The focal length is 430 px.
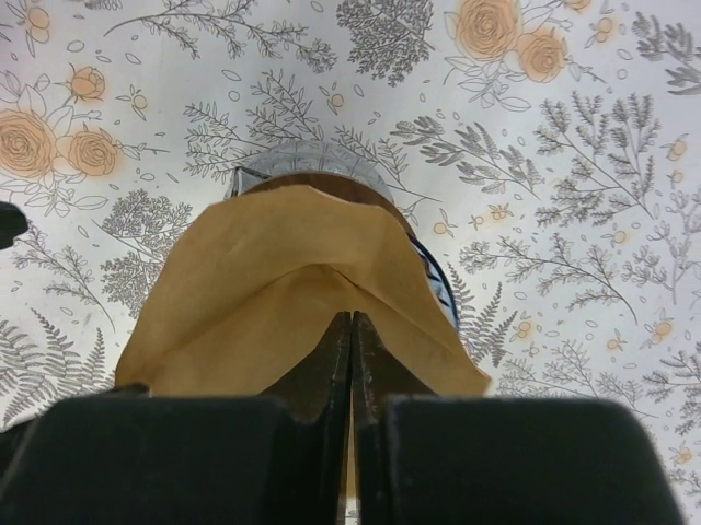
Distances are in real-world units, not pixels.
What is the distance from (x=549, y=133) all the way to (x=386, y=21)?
5.02 inches

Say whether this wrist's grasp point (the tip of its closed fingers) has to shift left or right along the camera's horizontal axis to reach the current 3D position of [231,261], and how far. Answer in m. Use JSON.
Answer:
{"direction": "left", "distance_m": 0.035}

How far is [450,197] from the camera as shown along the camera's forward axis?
28.9cm

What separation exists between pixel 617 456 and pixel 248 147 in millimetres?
266

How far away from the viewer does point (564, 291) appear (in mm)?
321

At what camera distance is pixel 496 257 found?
306 mm

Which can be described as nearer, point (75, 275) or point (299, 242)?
point (299, 242)

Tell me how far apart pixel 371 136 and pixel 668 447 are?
0.38m

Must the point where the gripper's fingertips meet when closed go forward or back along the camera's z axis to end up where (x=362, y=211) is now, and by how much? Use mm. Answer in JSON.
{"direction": "back", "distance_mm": 36}

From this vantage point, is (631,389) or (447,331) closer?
(447,331)

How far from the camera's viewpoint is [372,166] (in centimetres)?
27.8

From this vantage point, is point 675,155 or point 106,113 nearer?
point 106,113

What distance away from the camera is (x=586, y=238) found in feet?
1.01

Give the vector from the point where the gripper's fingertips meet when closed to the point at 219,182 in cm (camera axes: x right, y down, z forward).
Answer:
(-8.4, -7.3, 12.3)

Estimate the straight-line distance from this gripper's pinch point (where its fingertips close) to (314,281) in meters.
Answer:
0.03

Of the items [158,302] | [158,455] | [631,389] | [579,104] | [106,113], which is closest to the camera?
[158,455]

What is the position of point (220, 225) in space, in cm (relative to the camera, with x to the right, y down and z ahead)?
(-3.5, -1.1, 11.2)

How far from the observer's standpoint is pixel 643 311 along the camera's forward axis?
0.33 metres

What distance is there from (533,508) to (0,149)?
0.33 meters

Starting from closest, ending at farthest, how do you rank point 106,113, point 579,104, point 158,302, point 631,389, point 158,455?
1. point 158,455
2. point 158,302
3. point 106,113
4. point 579,104
5. point 631,389

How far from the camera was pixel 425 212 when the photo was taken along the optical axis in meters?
0.29

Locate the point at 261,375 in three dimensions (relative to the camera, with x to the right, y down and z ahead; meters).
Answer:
(-0.031, 0.036, 0.144)

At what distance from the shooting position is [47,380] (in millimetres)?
306

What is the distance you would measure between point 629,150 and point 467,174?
0.11 m

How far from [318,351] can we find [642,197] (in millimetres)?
299

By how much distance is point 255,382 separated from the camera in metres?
0.14

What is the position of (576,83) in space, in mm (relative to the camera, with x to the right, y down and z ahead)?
(142, -118, 272)
